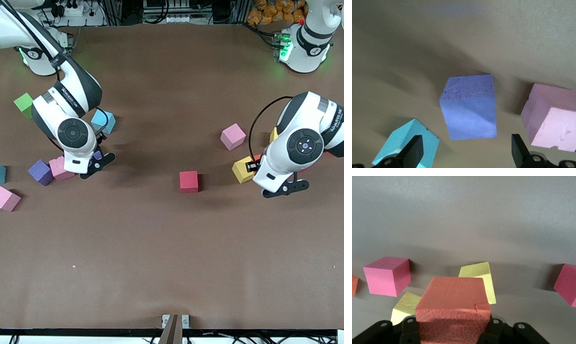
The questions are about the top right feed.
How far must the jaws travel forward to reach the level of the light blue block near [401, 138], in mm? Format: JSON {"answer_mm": 52}
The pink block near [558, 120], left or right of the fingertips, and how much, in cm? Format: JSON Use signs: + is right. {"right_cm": 10.2}
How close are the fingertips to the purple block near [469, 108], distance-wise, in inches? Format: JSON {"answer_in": 1.2}
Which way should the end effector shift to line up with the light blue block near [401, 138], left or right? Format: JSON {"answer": "left"}
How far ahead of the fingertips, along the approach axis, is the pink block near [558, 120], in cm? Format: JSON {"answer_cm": 0.6}
